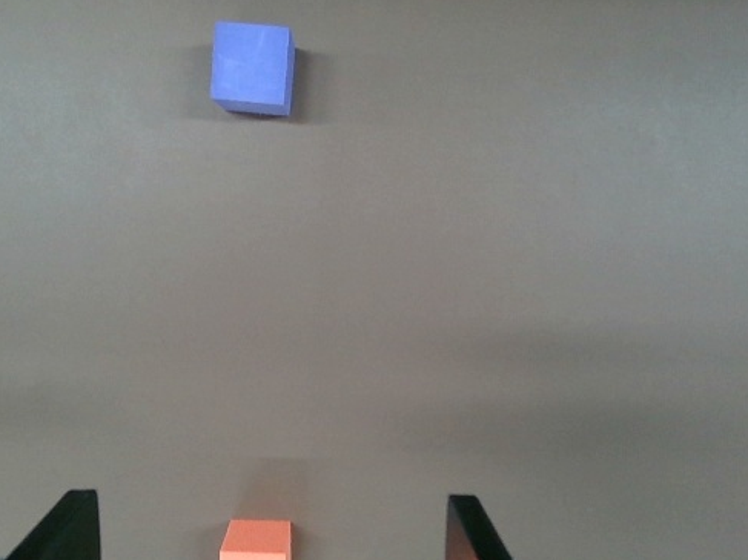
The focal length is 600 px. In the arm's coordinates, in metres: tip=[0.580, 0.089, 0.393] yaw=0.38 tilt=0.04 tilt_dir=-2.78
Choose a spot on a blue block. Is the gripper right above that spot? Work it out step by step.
Blue block: at (254, 56)
Spot straight below the gripper: (317, 305)
Offset right in the picture ≈ -0.044 m
Offset up in the picture ≈ 0.208 m
Picture right, in the arm's axes = (cos(yaw), sin(yaw)) = (cos(0.38), sin(0.38)) = (0.929, 0.371)
Picture up, in the arm's axes = (-sin(yaw), cos(yaw)) = (-0.371, 0.929)
Move = offset right · picture right + offset up · picture up = -0.044 · (0.929, 0.371) + 0.208 · (-0.371, 0.929) = (-0.118, 0.177) m
Goal = tip + move = (0.580, 0.089) + (-0.118, 0.177) = (0.462, 0.266) m
Length of the move = √((-0.118)² + 0.177²) = 0.213 m
Lined up (within 0.02 m)? 0.213 ≥ 0.02, so no
